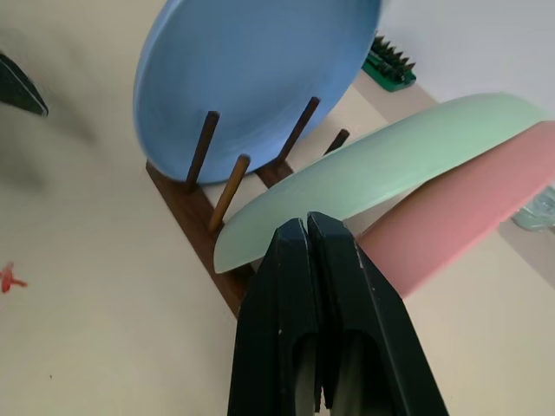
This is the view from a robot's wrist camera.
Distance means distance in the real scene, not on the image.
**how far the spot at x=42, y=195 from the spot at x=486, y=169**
0.259 m.

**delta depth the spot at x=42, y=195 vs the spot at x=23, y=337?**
0.049 m.

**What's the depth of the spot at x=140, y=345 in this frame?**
0.205 m.

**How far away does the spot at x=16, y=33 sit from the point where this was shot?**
0.307 m.

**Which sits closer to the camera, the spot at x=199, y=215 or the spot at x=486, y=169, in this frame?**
The spot at x=486, y=169.

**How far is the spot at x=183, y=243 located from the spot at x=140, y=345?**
0.078 m.

